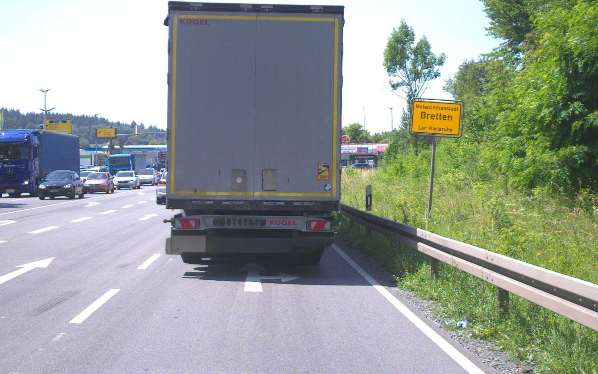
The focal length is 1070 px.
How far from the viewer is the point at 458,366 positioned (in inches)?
342

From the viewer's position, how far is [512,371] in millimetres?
8682

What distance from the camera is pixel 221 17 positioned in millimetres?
15209

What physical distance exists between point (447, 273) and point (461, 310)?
120 inches

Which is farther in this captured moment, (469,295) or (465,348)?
(469,295)

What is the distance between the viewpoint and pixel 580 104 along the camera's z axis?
67.1 feet

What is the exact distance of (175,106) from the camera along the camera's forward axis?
15.0 metres

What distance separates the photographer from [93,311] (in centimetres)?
1173

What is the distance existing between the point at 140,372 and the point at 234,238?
7779 mm

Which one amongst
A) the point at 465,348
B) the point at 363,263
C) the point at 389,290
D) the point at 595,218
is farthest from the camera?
the point at 363,263

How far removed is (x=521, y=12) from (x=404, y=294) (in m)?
37.5

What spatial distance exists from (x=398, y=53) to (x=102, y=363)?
52.8 meters

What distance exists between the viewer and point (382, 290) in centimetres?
1443

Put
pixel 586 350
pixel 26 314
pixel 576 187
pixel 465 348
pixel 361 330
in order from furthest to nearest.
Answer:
pixel 576 187
pixel 26 314
pixel 361 330
pixel 465 348
pixel 586 350

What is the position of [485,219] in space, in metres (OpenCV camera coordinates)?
(4.23, 0.80, 24.00)

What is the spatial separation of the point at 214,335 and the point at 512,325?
9.34 ft

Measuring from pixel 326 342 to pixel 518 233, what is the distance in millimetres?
9694

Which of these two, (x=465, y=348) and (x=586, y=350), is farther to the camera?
(x=465, y=348)

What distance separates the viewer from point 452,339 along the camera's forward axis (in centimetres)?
1017

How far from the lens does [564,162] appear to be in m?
20.5

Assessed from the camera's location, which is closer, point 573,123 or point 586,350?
point 586,350

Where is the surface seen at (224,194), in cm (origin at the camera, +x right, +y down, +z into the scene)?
(-103, 16, 1520)

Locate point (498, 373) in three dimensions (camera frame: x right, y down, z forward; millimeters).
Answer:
(1611, 1508, 8514)
